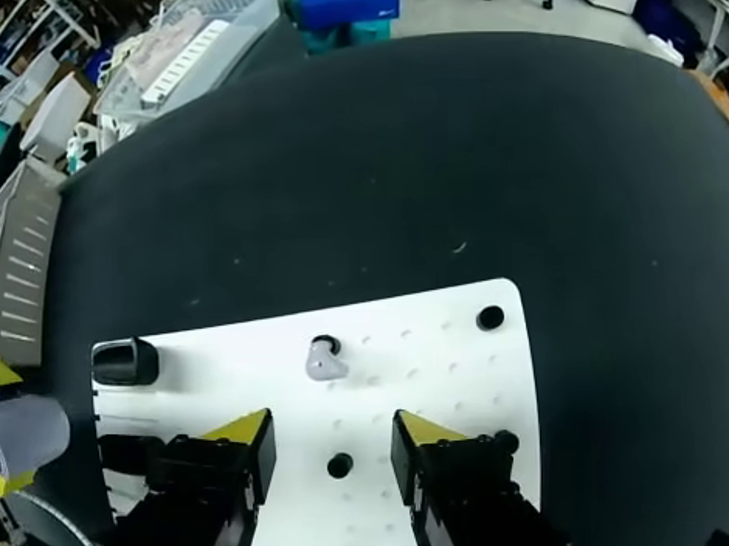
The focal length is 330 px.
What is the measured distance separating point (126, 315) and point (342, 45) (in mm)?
1196

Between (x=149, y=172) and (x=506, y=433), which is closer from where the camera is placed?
(x=506, y=433)

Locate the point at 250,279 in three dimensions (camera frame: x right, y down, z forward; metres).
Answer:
(-0.069, 0.004, 0.189)

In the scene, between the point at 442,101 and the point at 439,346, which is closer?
the point at 439,346

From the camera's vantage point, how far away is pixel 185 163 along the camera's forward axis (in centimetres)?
23.1

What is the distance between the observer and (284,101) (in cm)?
23.0

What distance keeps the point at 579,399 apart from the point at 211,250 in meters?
0.24

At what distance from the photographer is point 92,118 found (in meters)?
0.98

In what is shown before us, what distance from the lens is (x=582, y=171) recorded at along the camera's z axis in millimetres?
174

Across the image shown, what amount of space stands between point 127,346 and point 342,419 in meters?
0.14

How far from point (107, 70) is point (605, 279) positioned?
4.231ft

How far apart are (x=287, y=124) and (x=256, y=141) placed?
0.087 ft

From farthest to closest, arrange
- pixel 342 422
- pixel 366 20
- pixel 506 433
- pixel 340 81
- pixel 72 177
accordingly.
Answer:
pixel 366 20 → pixel 72 177 → pixel 340 81 → pixel 342 422 → pixel 506 433

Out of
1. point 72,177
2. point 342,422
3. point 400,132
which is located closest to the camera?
point 342,422

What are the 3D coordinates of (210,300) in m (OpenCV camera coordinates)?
(-0.097, 0.017, 0.191)

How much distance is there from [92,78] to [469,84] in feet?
10.02

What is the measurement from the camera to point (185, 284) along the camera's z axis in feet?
0.65

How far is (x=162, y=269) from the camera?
0.673 ft

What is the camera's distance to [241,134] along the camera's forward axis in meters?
0.23

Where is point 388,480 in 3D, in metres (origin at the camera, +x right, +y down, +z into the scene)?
(0.014, 0.101, 0.137)

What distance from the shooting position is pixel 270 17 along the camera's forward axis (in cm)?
45.7

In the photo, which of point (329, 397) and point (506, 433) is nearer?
point (506, 433)

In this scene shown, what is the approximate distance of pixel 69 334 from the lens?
0.21m
